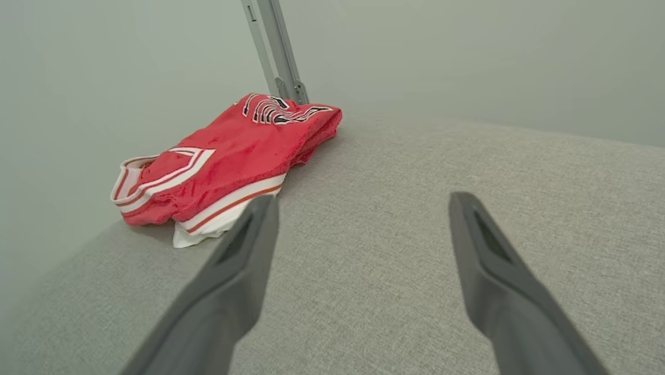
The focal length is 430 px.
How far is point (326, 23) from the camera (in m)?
1.014
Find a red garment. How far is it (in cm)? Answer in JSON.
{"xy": [194, 183], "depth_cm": 42.7}
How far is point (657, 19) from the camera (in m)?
0.613
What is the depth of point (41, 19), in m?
0.686
